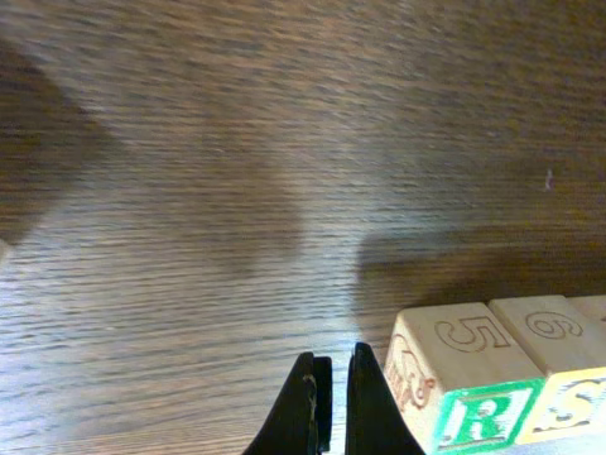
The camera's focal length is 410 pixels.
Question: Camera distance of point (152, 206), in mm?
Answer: 95 millimetres

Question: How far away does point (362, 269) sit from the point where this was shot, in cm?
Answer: 11.4 centimetres

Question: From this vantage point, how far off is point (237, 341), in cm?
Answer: 11.9 centimetres

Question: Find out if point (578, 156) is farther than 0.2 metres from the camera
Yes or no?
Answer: No

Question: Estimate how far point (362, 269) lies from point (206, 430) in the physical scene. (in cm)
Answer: 7.6 centimetres

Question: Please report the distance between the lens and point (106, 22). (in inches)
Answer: 3.0 inches

